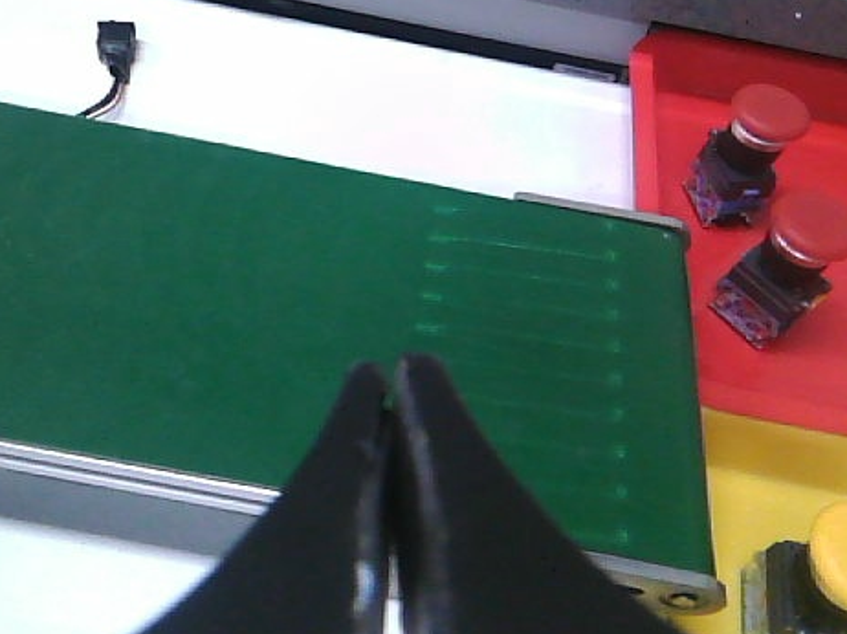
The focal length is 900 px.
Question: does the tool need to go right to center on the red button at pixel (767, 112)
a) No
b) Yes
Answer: b

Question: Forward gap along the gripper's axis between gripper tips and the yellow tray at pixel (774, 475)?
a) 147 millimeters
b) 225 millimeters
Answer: b

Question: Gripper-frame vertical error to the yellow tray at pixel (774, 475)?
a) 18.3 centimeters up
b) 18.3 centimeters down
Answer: b

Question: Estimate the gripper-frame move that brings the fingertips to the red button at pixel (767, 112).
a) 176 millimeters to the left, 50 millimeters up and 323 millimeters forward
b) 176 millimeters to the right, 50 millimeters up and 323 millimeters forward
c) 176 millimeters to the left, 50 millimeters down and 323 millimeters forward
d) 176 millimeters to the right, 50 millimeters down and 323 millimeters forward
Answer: d

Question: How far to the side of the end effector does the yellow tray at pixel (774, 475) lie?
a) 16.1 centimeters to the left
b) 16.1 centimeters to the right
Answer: b

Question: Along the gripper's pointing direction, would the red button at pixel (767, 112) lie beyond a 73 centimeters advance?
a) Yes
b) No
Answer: b

